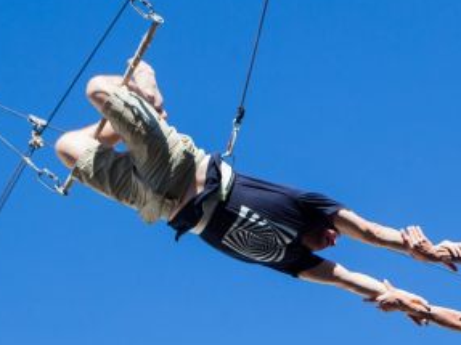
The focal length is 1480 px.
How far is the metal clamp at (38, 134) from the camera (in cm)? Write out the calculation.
Endpoints: (34, 115), (34, 150)
Actual size: about 21.1 cm
Size in pixels = 150 - 115 = 35 px
Depth = focal length * actual size / size in pixels = 1480 * 21.1 / 35 = 892.2 cm
